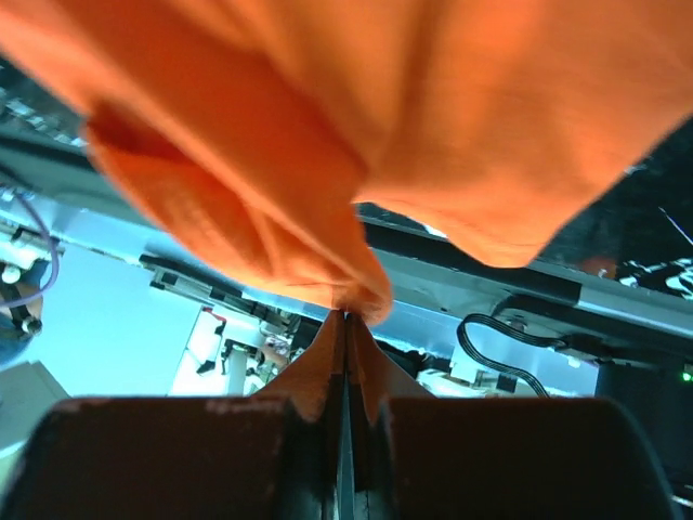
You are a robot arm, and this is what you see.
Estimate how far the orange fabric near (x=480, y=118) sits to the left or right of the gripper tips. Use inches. 1.3 inches to the right
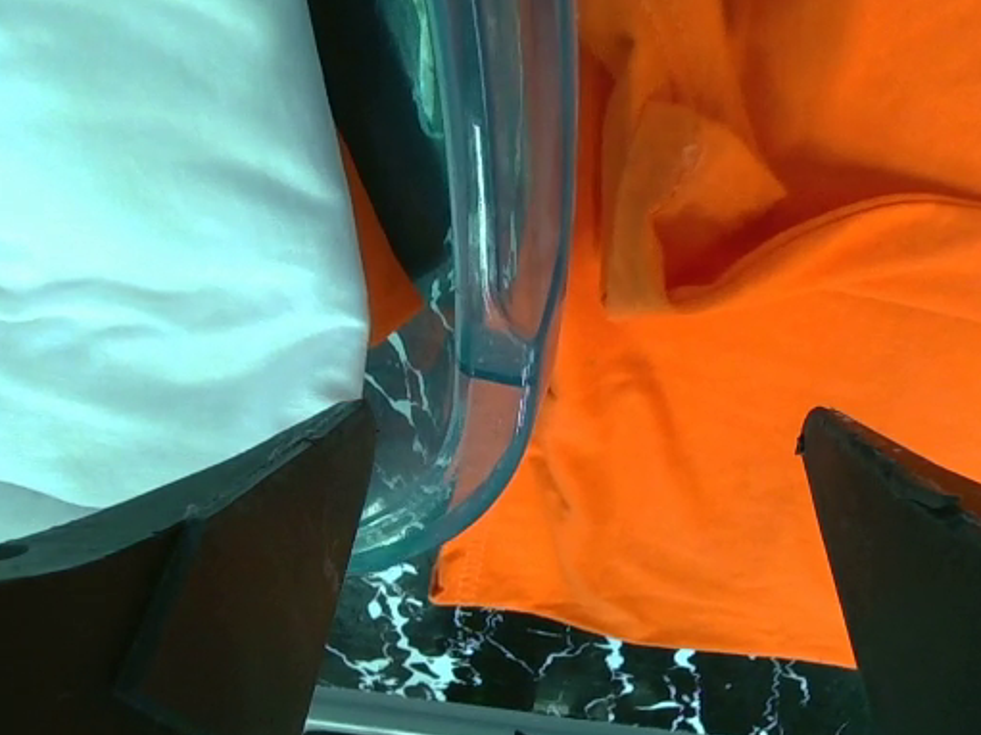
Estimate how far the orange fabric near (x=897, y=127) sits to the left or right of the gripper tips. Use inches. 3.0 inches to the right
